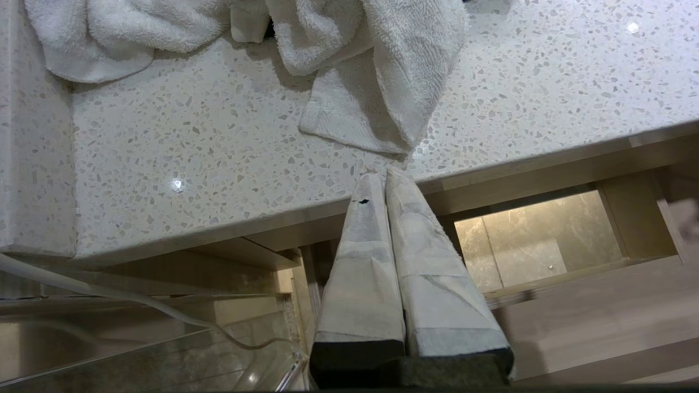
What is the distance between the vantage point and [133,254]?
214 millimetres

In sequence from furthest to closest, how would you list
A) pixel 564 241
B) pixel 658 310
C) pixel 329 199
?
1. pixel 564 241
2. pixel 658 310
3. pixel 329 199

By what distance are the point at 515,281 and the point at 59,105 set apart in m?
1.046

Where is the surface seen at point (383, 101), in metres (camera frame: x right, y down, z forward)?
(0.020, -0.054, 0.208)

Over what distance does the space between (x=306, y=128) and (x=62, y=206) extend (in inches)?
5.50

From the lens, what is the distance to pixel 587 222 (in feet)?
3.403

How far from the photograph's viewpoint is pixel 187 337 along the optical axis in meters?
0.402

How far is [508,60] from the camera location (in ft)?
0.751

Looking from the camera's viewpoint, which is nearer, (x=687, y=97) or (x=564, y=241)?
(x=687, y=97)

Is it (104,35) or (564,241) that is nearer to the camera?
(104,35)

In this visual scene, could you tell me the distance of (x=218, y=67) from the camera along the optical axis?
0.747 ft

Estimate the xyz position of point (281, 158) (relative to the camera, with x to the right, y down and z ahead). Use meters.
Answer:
(-0.040, -0.021, 0.212)

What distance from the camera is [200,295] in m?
0.391

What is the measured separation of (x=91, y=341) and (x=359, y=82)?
26.0 cm

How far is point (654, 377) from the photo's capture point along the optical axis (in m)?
0.618

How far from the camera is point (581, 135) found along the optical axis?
8.45 inches

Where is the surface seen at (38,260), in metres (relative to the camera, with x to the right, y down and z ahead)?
(-0.157, 0.032, 0.182)

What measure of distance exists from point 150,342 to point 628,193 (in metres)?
0.851

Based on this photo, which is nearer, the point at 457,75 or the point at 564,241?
the point at 457,75

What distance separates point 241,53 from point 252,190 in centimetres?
9.0

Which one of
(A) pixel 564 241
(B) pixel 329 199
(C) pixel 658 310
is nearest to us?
(B) pixel 329 199

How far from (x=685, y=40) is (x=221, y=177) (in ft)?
0.996

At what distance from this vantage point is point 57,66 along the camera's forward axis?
20.7 centimetres
